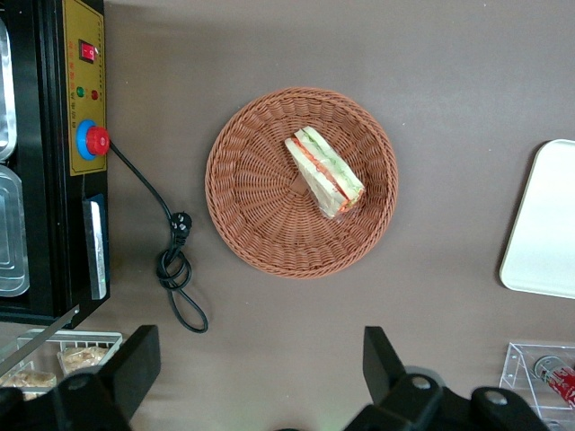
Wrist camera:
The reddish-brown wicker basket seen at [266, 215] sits 16.7 in from the gripper's fingertips.
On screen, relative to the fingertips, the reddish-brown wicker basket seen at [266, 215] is higher.
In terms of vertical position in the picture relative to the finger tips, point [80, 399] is further down.
